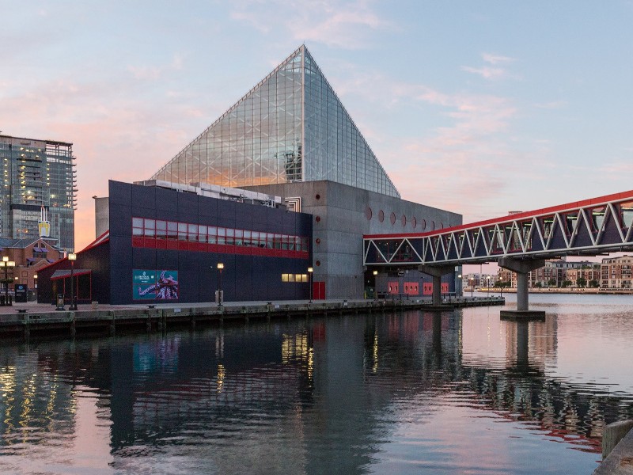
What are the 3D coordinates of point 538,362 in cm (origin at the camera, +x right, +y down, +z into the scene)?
(1419, 797, 4153)

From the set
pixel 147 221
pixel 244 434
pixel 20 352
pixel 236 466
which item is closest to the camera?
pixel 236 466

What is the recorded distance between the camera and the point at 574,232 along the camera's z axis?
71.0 metres

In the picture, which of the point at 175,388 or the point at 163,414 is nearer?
the point at 163,414

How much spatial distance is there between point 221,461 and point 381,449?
4.82 m

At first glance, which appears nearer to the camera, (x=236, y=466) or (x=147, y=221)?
(x=236, y=466)

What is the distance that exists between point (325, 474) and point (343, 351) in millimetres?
29612

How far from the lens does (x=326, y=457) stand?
18516 mm

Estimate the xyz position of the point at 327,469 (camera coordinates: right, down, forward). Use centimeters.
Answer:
(29, 624, 1747)

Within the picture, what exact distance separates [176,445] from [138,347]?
29.4 metres

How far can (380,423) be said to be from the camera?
2273 centimetres

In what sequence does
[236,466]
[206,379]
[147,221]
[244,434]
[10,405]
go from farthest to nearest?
[147,221] > [206,379] > [10,405] > [244,434] > [236,466]

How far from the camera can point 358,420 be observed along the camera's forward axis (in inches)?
916

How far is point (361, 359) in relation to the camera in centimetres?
4197

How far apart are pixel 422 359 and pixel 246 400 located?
1873 centimetres

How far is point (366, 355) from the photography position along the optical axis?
145 feet

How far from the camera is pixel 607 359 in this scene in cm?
4256

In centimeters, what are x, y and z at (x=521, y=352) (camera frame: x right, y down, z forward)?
(1476, 831, 4688)

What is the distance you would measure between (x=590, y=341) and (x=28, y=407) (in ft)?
152

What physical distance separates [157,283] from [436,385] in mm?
52740

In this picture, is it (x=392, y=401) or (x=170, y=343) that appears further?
(x=170, y=343)

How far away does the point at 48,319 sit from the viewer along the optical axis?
55.0 metres

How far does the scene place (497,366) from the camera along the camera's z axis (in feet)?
130
